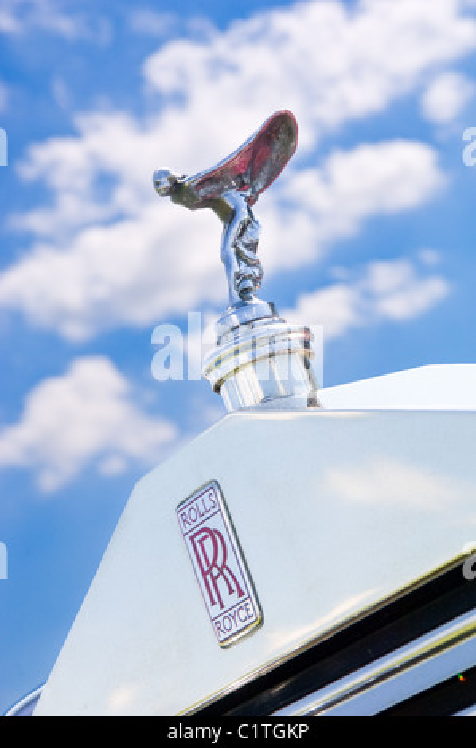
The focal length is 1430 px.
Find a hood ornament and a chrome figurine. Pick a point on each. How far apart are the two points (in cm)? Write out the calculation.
Hood ornament: at (249, 319), depth ≈ 79.3 cm
Chrome figurine: at (238, 199), depth ≈ 82.5 cm
Difference across the image ≈ 7.1 cm
Depth difference = 82.5 - 79.3 = 3.2 cm
Straight-line distance = sqrt(difference across the image^2 + depth difference^2) = sqrt(7.1^2 + 3.2^2) = 7.8 cm
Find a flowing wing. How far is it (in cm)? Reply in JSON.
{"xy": [252, 161], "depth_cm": 81.6}
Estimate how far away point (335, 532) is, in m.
0.663
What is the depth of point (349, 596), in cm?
65.0
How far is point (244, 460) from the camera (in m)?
0.711
